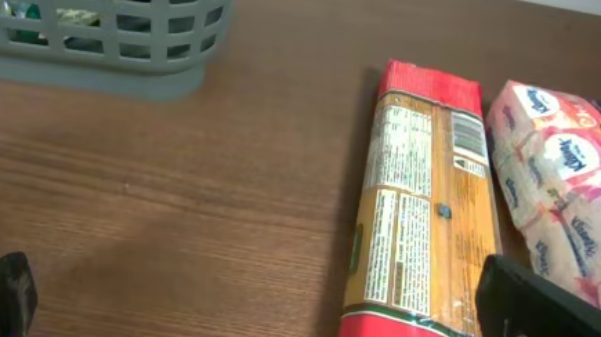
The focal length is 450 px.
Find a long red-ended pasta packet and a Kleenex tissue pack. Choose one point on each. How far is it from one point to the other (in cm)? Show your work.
Long red-ended pasta packet: pixel (419, 225), depth: about 25.5 cm
Kleenex tissue pack: pixel (572, 189), depth: about 26.5 cm
Gap in the image plane: about 9.7 cm
Depth gap = 26.5 - 25.5 = 1.0 cm
Distance = sqrt(gap in the image plane^2 + depth gap^2) = sqrt(9.7^2 + 1.0^2) = 9.8 cm
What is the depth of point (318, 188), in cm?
30.5
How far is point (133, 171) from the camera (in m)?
0.291
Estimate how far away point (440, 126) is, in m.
0.323
